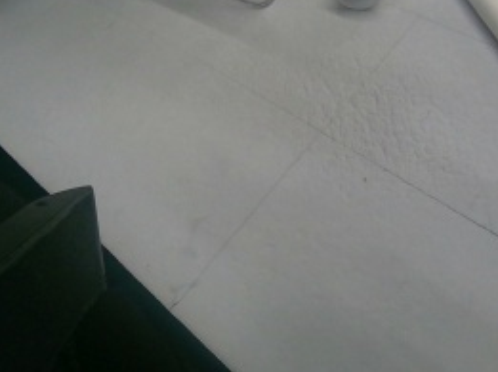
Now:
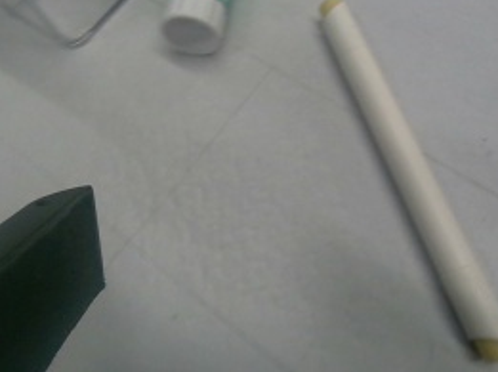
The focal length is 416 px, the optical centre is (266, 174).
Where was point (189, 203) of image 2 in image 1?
[366, 105]
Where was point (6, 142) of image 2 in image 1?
[217, 70]
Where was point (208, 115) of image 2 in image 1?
[373, 48]
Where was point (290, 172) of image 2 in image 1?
[444, 83]
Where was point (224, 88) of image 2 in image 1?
[382, 30]
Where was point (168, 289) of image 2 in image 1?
[357, 162]
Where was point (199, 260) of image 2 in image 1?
[379, 142]
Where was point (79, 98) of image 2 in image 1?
[269, 40]
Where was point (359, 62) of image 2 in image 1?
[495, 3]
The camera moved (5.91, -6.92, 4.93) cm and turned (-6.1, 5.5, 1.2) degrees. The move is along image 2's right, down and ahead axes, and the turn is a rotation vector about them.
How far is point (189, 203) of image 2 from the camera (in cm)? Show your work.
In image 1: (366, 105)
Lens distortion: small
Without the rotation = (366, 105) rotated by (6.1, -5.5, -1.2) degrees = (324, 58)
Disparity in y = 58 - 203 = -145 px
Pixels from centre = 58 - 174 = -116 px
Depth = (focal length * move down - pixels from centre * move ahead) / disparity = (416 * (-6.92) - (-116) * 4.93) / (-145) = (-2878.72 - (-571.88)) / (-145) = -2306.84 / (-145) = 15.9 cm
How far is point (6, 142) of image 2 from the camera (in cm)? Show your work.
In image 1: (217, 70)
Lens distortion: small
Without the rotation = (217, 70) rotated by (6.1, -5.5, -1.2) degrees = (171, 21)
Disparity in x = 171 - 6 = 165 px
Pixels from centre = 171 - 266 = -95 px
Depth = (focal length * move right - pixels from centre * move ahead) / disparity = (416 * 5.91 - (-95) * 4.93) / 165 = (2458.56 - (-468.35)) / 165 = 2926.91 / 165 = 17.7 cm
